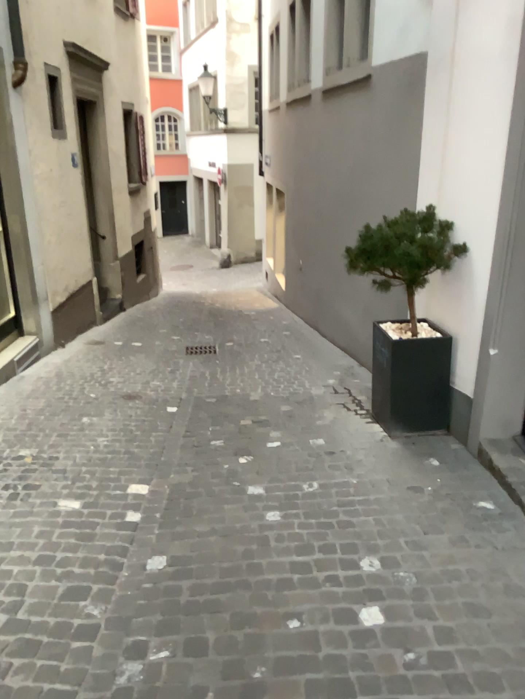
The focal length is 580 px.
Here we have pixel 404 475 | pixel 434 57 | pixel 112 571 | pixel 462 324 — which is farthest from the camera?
pixel 434 57

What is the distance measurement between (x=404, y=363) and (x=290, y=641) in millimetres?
2182

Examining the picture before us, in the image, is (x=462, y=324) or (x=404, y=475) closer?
(x=404, y=475)

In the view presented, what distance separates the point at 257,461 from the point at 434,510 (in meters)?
1.17

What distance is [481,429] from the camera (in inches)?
137

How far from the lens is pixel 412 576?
2.41 m

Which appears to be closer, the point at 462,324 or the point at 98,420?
the point at 462,324

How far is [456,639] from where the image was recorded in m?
2.06

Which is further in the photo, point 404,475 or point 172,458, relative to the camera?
point 172,458

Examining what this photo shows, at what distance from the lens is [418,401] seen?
155 inches

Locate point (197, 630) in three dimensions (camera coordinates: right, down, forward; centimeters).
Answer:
(-25, 106, 215)

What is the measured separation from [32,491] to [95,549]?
0.73 metres

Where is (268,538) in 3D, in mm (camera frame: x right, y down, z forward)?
(21, 908, 2752)

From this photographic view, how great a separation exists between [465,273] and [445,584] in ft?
6.47

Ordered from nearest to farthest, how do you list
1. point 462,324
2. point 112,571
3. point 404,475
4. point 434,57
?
point 112,571 < point 404,475 < point 462,324 < point 434,57

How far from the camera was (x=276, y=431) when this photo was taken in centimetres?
416

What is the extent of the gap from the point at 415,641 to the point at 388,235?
253cm

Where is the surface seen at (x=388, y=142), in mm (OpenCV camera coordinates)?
(1053, -1737, 4883)

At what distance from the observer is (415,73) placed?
4.35 m

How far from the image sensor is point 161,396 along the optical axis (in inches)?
196

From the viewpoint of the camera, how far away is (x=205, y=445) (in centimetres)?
394

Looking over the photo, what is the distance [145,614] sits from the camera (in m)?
2.25

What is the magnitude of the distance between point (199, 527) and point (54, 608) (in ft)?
2.62
